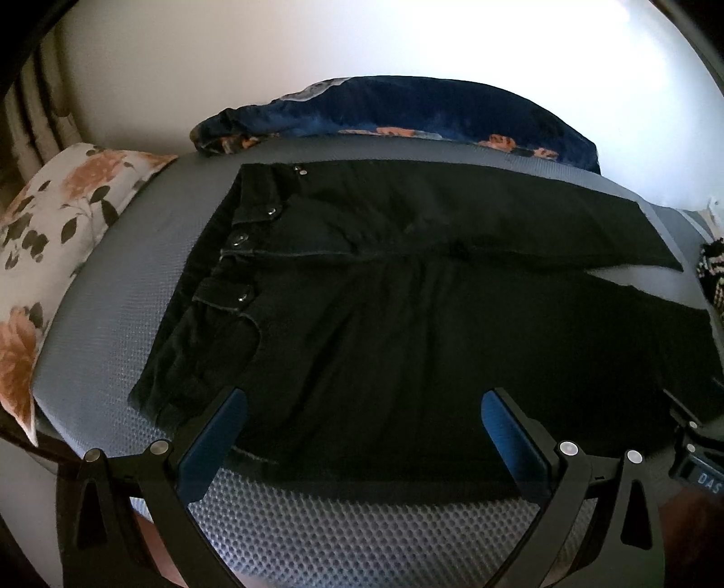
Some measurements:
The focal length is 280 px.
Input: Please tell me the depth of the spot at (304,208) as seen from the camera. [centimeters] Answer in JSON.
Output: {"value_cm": 27.6}
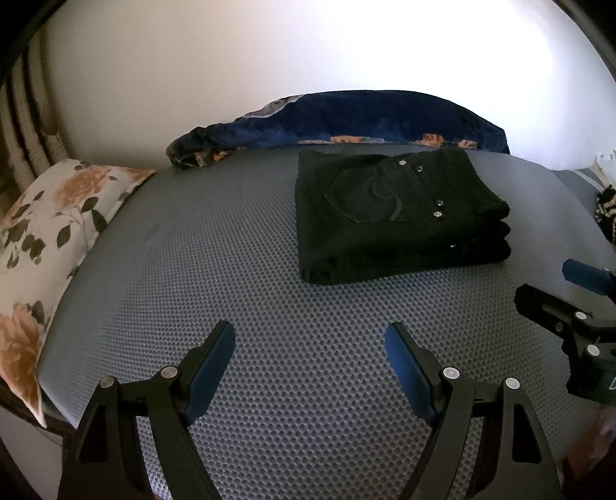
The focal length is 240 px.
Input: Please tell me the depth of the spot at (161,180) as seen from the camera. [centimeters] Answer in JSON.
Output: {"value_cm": 45.5}
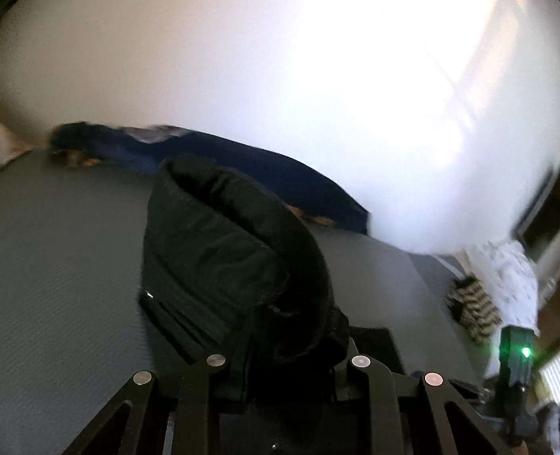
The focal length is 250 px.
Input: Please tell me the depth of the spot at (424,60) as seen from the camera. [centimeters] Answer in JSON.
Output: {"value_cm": 42.5}
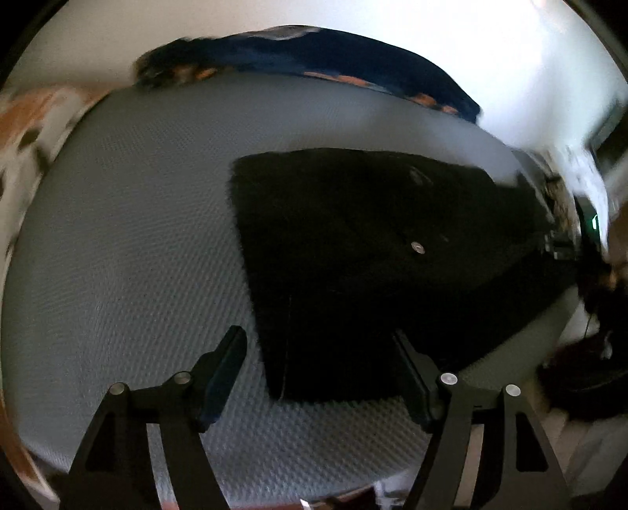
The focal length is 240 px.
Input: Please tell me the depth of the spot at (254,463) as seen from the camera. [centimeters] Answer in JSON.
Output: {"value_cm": 10.6}
